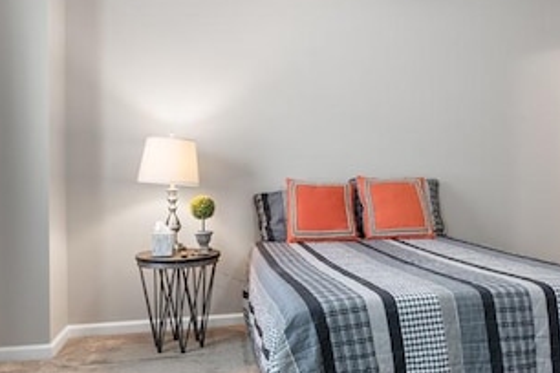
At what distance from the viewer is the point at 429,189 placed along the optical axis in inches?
144

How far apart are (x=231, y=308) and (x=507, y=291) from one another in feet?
7.17

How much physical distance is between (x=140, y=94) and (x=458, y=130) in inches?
84.9

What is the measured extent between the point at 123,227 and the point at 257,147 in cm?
96

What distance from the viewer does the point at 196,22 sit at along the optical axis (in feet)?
12.0

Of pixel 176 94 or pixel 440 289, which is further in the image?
pixel 176 94

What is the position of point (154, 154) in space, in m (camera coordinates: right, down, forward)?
(-0.68, -0.18, 3.23)

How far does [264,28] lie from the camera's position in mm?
3703

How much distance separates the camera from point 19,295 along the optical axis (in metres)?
3.17

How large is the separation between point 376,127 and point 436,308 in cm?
217

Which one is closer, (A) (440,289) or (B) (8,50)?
(A) (440,289)

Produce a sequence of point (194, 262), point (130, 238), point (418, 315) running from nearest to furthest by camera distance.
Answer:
point (418, 315), point (194, 262), point (130, 238)

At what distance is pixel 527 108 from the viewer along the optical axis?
3.94 meters

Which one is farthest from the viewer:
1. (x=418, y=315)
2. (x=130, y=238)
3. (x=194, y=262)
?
(x=130, y=238)

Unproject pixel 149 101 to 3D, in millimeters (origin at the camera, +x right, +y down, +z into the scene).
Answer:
(-794, -530, 3624)

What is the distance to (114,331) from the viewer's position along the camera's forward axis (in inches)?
141

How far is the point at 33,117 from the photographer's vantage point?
3.18m

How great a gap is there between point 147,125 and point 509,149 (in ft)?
8.24

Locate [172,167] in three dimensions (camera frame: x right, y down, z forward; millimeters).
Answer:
(-575, -106, 3207)

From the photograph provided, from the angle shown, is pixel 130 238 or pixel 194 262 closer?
pixel 194 262

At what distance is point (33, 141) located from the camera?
125 inches

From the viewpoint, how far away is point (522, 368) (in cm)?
181

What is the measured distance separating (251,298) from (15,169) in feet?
4.79
